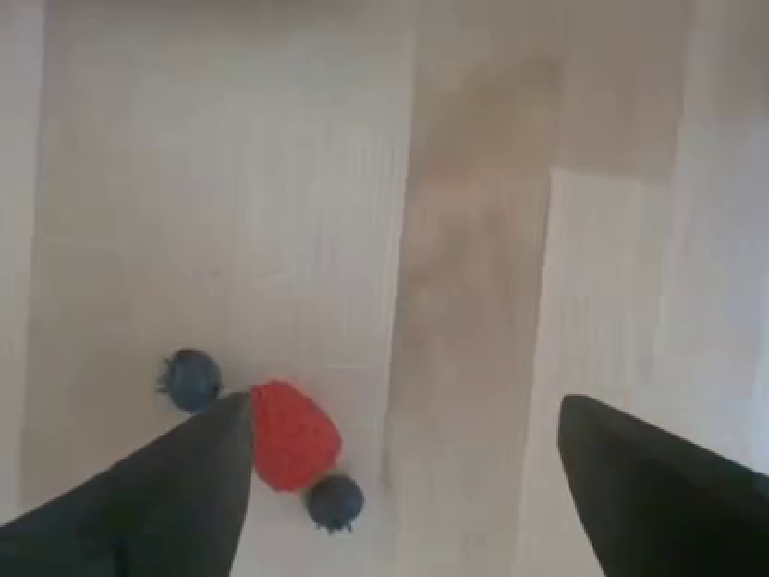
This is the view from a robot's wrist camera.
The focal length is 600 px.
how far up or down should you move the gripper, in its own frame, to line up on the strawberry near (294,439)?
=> 0.021 m down
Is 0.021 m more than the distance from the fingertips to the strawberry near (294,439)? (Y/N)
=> N
